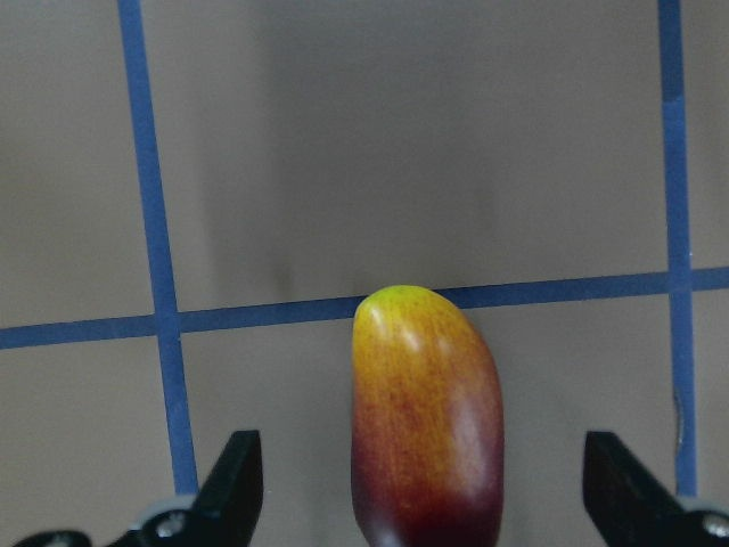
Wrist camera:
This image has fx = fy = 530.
<question>From where this photo was taken, how far away is the spot at pixel <23, 309> in cm?</question>
<answer>23.8 cm</answer>
<question>Say how far the spot at pixel <493, 207> is from the spot at pixel <501, 195>. I need it in cm.</question>
<answer>0.7 cm</answer>
<question>From the camera, how far is the spot at pixel <236, 248> in cm?</question>
<answer>23.8 cm</answer>
<question>15 cm — is the spot at pixel <493, 207> closer than that to the camera? Write 1 for yes and 0 for no.</question>
<answer>0</answer>
<question>distance from the spot at pixel <236, 248> to the spot at pixel <23, 309> in cm?</question>
<answer>10.0 cm</answer>
